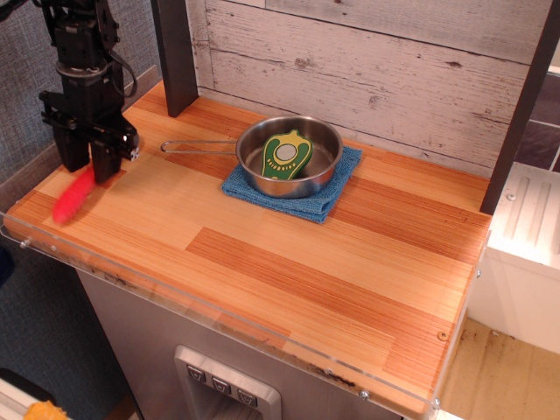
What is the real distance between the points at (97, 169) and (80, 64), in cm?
9.7
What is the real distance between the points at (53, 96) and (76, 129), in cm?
3.6
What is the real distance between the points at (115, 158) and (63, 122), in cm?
5.4
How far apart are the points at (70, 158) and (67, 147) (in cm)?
1.4
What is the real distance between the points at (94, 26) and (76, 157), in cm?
13.7
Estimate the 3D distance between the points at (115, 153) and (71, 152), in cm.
5.4
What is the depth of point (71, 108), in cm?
45.5
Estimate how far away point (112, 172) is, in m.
0.500
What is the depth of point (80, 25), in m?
0.413
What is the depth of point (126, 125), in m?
0.458
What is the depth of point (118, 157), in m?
0.494
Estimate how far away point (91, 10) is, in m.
0.394
